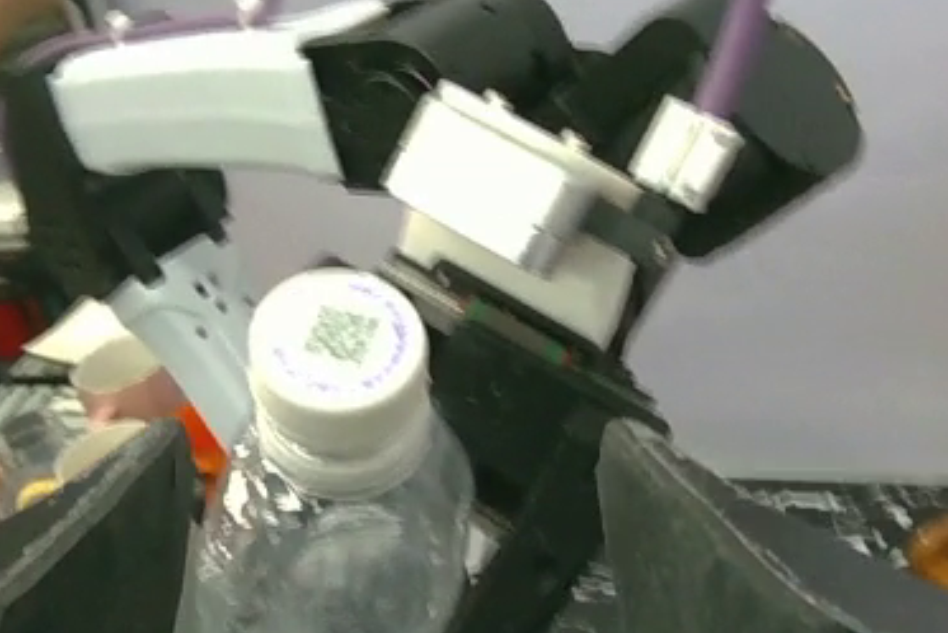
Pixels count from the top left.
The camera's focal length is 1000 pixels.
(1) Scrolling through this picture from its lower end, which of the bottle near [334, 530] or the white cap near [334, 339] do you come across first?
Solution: the bottle
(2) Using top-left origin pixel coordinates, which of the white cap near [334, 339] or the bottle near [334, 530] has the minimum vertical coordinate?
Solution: the white cap
